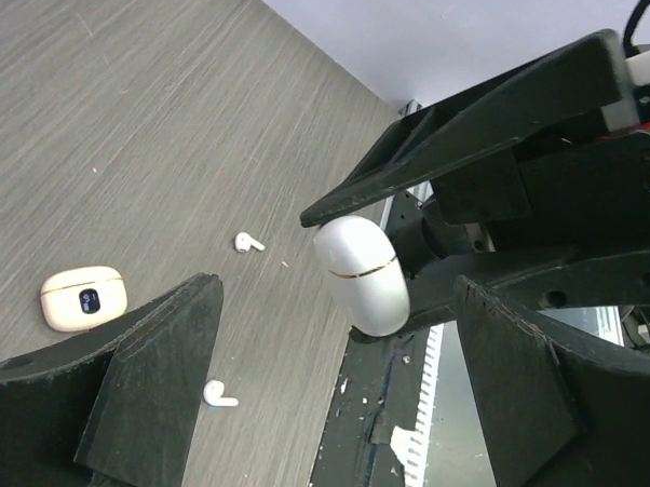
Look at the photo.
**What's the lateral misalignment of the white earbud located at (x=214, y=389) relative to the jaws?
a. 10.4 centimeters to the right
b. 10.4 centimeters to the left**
b

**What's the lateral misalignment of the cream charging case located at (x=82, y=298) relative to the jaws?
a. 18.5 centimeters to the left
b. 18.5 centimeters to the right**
a

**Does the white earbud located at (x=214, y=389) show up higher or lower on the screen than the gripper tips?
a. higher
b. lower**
b

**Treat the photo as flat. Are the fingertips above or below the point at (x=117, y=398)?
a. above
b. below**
a

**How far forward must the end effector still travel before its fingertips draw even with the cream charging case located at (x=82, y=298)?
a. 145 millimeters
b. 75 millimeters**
b

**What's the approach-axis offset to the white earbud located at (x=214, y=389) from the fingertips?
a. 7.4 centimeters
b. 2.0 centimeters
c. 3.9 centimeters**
c

